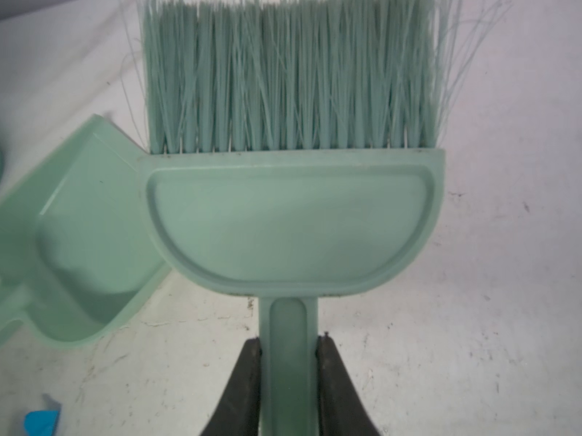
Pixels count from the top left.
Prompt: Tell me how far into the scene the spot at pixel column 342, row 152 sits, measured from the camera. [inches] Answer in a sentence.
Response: The estimated depth of the spot at pixel column 342, row 152 from the camera is 3.8 in.

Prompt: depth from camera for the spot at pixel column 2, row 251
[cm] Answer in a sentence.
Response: The spot at pixel column 2, row 251 appears at a camera distance of 18.2 cm.

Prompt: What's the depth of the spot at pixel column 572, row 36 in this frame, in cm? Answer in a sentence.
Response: The camera sees the spot at pixel column 572, row 36 at a depth of 18.1 cm.

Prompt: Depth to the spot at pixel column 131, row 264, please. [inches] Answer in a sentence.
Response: The camera sees the spot at pixel column 131, row 264 at a depth of 7.5 in.

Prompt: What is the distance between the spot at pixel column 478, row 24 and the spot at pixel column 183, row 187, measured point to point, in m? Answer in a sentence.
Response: The distance separating the spot at pixel column 478, row 24 and the spot at pixel column 183, row 187 is roughly 0.250 m.

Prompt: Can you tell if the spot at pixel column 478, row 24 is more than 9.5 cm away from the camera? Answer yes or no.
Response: yes

